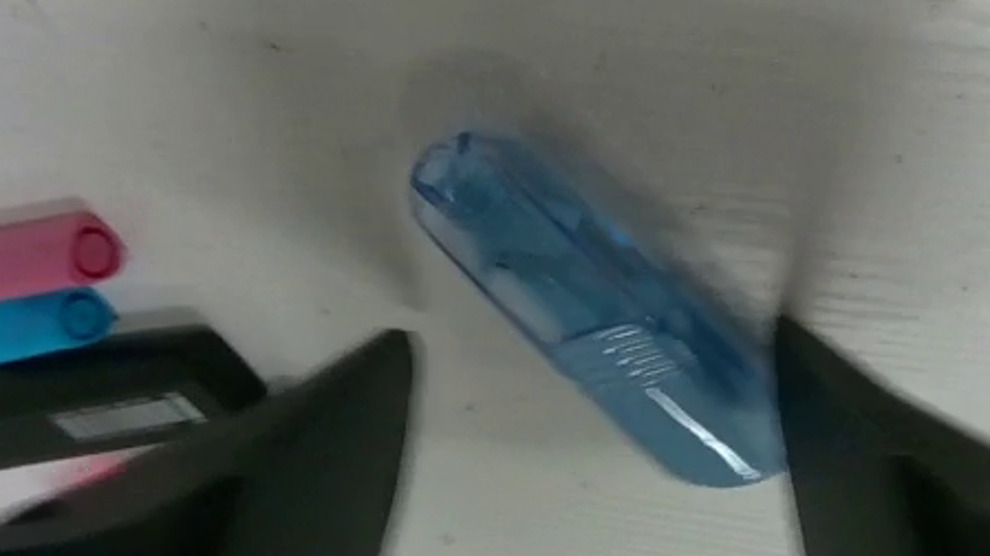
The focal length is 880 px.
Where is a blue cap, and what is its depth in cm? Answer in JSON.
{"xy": [14, 329], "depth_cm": 16.0}
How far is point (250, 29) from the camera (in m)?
0.118
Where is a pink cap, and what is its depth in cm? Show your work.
Location: (58, 252)
Edges: (24, 224), (36, 291)
Span in the image = √((36 - 24)² + (291 - 224)²) = 68 px
Actual span ≈ 1.2 cm
Distance from the camera = focal length × actual span / span in the image = 880 × 1.2 / 68 = 15.5 cm
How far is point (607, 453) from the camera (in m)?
0.180
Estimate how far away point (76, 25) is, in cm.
12.0
